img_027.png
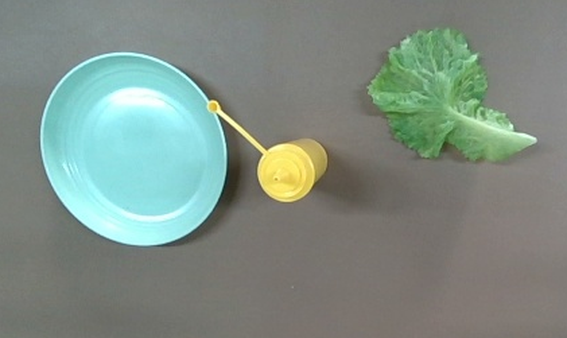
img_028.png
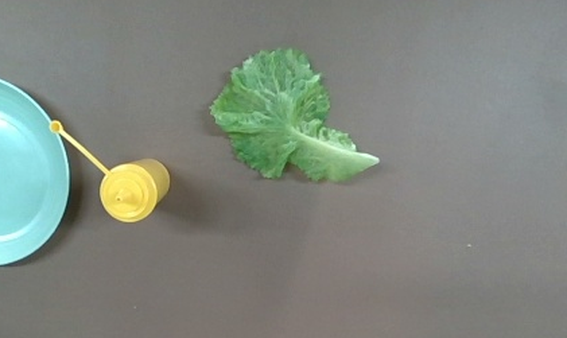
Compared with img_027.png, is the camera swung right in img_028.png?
Yes

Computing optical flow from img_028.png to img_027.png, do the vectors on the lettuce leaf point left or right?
Right

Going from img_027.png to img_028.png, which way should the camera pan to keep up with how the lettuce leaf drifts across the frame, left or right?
Left

